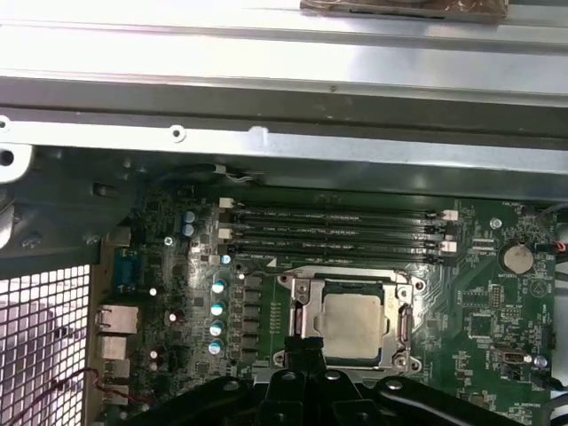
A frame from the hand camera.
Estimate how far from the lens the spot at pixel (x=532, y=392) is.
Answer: Around 9.5 in.
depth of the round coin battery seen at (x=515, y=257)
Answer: Around 9.4 in.
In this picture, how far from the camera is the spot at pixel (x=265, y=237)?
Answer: Around 9.6 in.
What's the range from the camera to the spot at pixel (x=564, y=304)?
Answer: Around 10.2 in.
